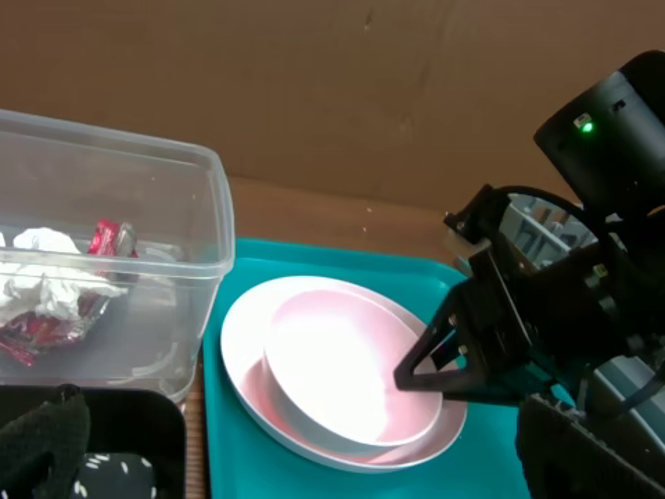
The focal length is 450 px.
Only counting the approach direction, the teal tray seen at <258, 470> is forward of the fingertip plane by 106 mm.
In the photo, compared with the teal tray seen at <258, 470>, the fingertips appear higher.
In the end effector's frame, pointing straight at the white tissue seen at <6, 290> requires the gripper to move down.
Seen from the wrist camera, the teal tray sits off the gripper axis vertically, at 156 mm down.
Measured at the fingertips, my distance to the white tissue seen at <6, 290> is 191 mm.
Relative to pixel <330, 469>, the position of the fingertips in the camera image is higher.
